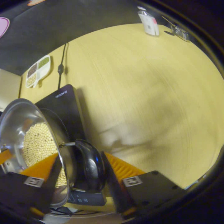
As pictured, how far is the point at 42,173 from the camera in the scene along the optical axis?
6.4 centimetres

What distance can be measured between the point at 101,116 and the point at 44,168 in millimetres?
187

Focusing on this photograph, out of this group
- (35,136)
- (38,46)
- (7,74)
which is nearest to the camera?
(35,136)

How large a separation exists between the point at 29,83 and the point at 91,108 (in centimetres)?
35.0

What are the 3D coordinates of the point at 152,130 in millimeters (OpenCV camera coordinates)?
(96, 46, 212)

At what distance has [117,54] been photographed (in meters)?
0.30

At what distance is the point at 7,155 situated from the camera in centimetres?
13.3

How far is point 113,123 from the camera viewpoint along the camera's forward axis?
234mm

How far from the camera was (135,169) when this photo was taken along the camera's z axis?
9.3cm

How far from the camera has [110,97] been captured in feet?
0.84

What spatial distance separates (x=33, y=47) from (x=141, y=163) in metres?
0.74

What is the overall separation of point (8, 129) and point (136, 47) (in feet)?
1.71

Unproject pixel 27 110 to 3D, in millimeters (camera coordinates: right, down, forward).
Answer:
(-182, -4, 161)

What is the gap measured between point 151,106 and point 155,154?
0.12m

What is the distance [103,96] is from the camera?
0.860 ft

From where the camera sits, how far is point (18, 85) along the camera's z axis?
344 millimetres

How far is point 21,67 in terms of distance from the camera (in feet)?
1.23

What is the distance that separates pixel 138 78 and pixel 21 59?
0.64 m

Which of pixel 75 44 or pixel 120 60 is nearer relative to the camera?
pixel 120 60

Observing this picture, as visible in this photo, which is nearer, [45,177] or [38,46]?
[45,177]

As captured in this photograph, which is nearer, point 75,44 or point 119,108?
point 119,108

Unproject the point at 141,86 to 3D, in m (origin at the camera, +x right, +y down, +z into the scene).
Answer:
(0.081, -0.075, 0.250)

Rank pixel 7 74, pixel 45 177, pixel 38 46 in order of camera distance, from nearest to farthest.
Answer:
pixel 45 177, pixel 7 74, pixel 38 46
